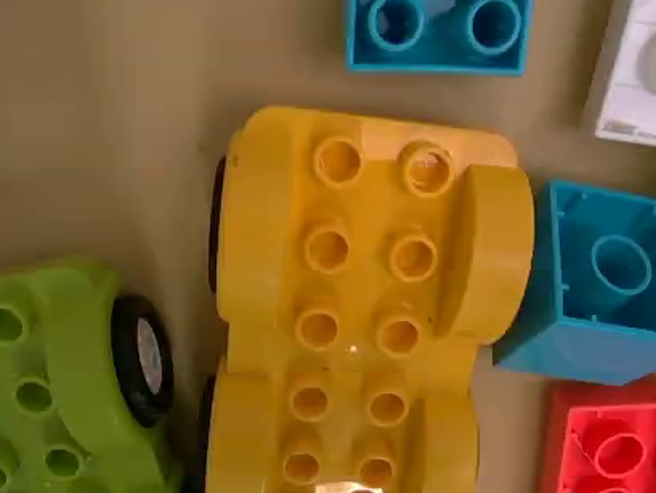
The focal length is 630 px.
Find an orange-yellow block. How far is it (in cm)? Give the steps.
Location: (374, 257)
Edges: (221, 317), (491, 341)
Apparent size = √((491 - 221)² + (341 - 317)²) = 271 px
Actual size ≈ 5.4 cm
Distance = focal length · actual size / apparent size = 630 · 5.4 / 271 = 12.6 cm
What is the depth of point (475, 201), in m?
0.112
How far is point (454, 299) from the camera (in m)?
0.118
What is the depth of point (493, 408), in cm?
16.0
